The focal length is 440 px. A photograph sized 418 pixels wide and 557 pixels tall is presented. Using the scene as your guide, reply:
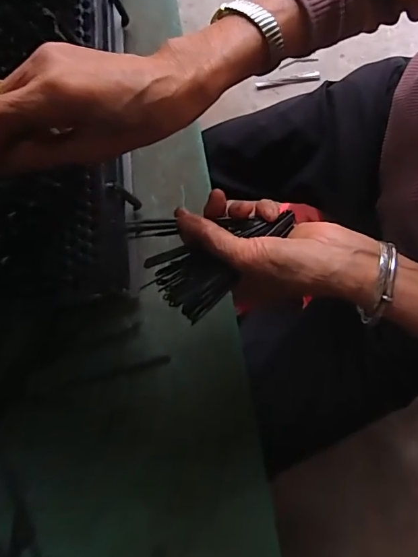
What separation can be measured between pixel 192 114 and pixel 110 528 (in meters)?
0.372

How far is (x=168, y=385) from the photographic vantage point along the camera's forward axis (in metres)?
0.465

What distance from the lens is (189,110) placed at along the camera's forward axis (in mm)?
282

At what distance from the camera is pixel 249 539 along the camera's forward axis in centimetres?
45.0

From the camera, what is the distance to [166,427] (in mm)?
455

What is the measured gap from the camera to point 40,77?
0.775 feet

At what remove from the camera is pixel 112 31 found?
45.7cm

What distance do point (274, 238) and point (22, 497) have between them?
33.4 centimetres

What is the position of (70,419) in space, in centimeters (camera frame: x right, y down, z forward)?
(-11.4, 11.4, 46.9)

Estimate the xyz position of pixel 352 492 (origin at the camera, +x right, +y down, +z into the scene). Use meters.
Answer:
(0.322, 0.428, 0.992)

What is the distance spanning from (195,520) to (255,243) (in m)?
0.275

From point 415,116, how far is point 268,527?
1.355ft

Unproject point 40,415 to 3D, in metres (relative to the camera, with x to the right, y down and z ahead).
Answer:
(-0.141, 0.109, 0.472)

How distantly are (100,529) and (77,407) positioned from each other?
4.09 inches

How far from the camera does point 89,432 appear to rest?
0.465 m

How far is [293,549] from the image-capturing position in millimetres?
992

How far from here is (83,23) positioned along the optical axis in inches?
15.89
